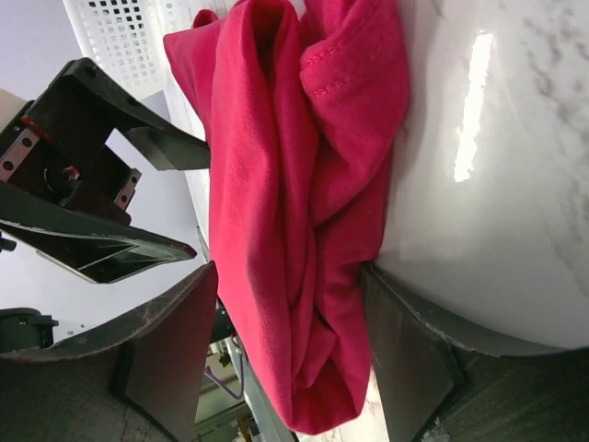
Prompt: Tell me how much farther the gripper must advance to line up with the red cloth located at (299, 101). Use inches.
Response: Still 0.5 inches.

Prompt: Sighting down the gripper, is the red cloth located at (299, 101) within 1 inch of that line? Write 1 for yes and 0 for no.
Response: 0

